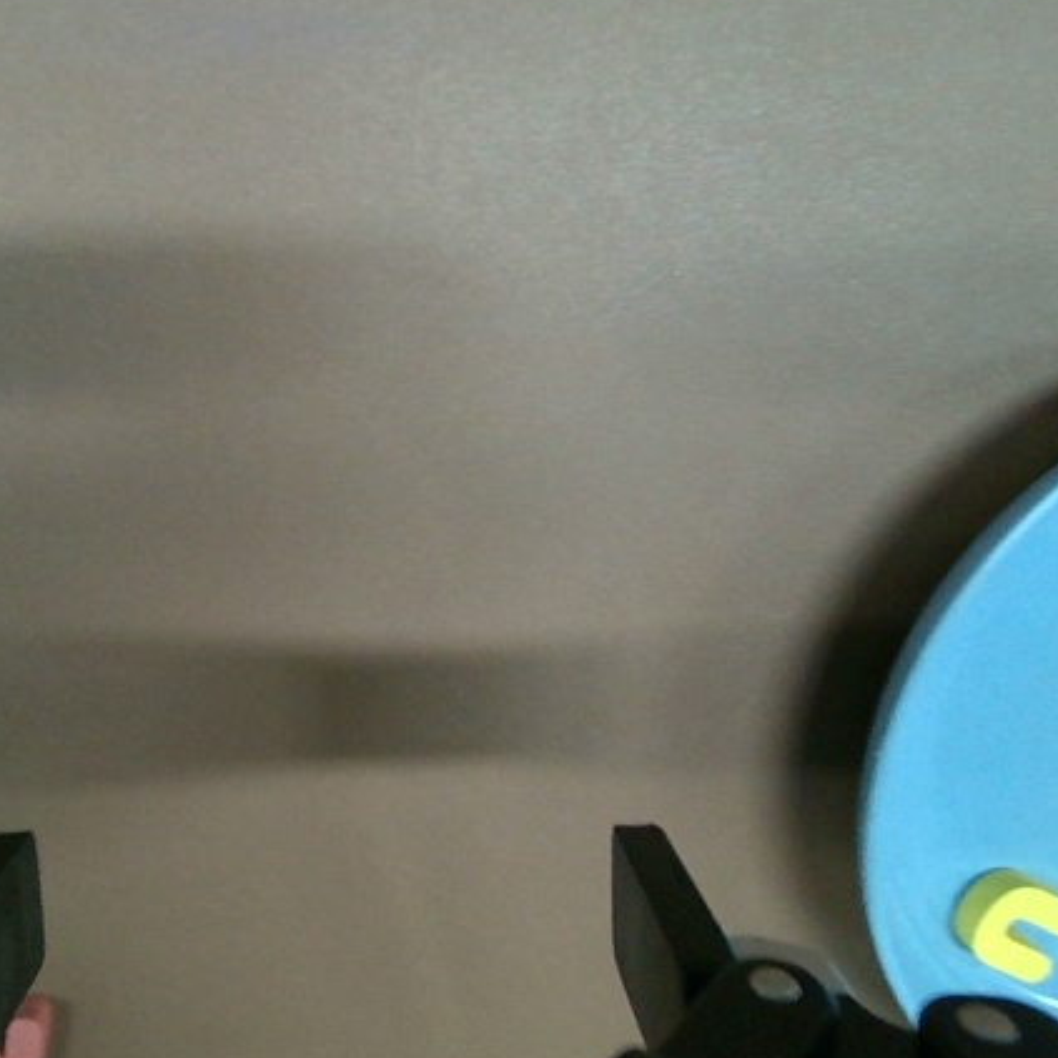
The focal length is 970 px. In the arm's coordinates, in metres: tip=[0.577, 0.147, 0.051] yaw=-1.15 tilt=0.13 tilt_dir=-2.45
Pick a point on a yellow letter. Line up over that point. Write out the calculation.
Yellow letter: pixel (1009, 913)
Spot straight below the gripper: (331, 694)
Offset right in the image ≈ 0.161 m
Offset up in the image ≈ -0.060 m
Image right, in the arm's axes = (cos(yaw), sin(yaw)) = (cos(-1.15), sin(-1.15)) = (0.408, -0.913)
Image up, in the arm's axes = (-sin(yaw), cos(yaw)) = (0.913, 0.408)
Move = offset right × image right + offset up × image up = 0.161 × (0.408, -0.913) + (-0.060) × (0.913, 0.408) = (0.011, -0.171) m
New position = tip + move = (0.577, 0.147) + (0.011, -0.171) = (0.588, -0.024) m
Distance to move = √(0.011² + (-0.171)²) = 0.171 m
Lined up before moving (within 0.02 m)? 0.171 ≥ 0.02, so no
